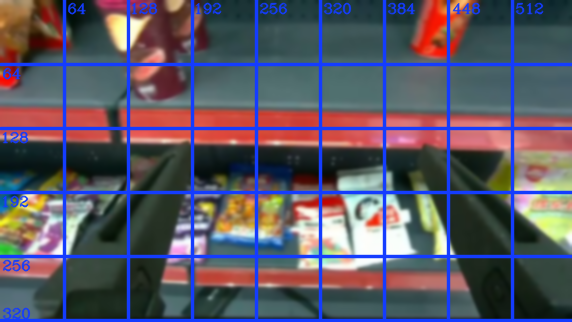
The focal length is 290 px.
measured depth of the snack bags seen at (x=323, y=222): 673 millimeters.
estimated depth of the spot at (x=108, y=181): 798 millimeters.
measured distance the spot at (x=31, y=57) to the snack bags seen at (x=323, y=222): 610 millimeters.
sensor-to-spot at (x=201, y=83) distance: 384 millimeters.
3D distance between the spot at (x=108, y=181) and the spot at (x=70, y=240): 177 millimeters.
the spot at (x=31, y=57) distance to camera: 453 millimeters.
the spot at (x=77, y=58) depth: 448 millimeters.
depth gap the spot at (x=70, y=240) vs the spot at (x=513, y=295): 607 millimeters.
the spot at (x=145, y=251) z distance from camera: 82 millimeters.
